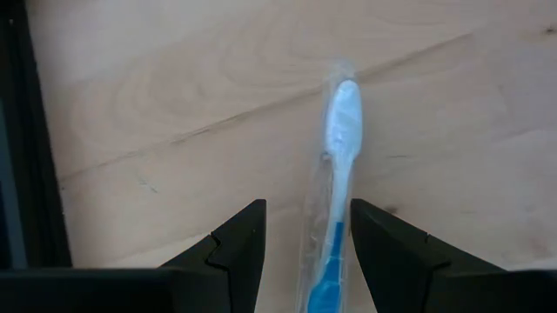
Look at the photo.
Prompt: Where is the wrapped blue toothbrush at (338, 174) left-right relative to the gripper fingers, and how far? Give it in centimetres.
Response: right by 1.3 centimetres

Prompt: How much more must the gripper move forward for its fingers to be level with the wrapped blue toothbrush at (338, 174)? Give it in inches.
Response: about 0.3 inches

